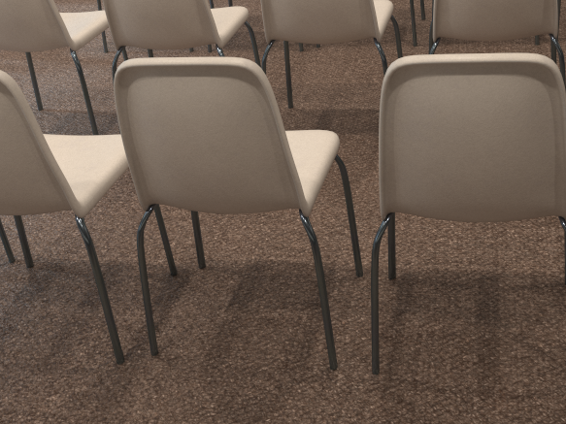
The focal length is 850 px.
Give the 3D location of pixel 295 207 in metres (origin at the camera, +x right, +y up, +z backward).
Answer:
(0.03, 0.01, -2.10)

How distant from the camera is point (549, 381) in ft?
7.04

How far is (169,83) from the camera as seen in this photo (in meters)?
1.87

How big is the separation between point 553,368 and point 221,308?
95 centimetres

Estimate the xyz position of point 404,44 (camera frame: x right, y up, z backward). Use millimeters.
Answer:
(623, 861, -4292)

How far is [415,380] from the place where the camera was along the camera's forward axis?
220cm

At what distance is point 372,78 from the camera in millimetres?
3948

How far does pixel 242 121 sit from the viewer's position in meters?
1.89

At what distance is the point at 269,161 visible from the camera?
198cm

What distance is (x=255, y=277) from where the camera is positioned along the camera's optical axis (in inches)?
105

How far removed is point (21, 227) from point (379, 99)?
5.49 feet

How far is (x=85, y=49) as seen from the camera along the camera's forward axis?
4741 mm

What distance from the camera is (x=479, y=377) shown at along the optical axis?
86.0 inches

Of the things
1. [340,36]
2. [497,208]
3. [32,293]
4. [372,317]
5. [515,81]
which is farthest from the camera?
[340,36]

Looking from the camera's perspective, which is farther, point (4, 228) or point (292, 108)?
point (292, 108)

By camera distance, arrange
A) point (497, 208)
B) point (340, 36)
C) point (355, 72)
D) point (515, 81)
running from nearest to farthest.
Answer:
1. point (515, 81)
2. point (497, 208)
3. point (340, 36)
4. point (355, 72)

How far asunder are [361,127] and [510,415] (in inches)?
65.7

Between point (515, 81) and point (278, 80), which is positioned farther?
point (278, 80)

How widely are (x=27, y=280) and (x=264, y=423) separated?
106 centimetres

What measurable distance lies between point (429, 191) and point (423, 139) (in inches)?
5.9

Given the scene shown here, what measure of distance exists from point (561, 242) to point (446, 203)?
0.89 m

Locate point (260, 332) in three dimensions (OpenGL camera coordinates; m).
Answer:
(-0.06, -0.33, -2.44)

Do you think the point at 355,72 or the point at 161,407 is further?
the point at 355,72
